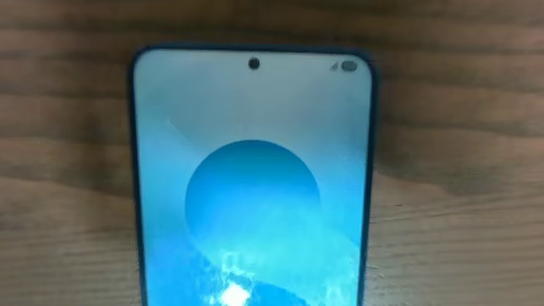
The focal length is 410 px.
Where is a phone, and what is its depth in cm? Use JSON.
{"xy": [255, 116], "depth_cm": 12.2}
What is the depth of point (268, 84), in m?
0.12
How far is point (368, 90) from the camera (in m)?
0.12
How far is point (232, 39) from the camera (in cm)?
12.6
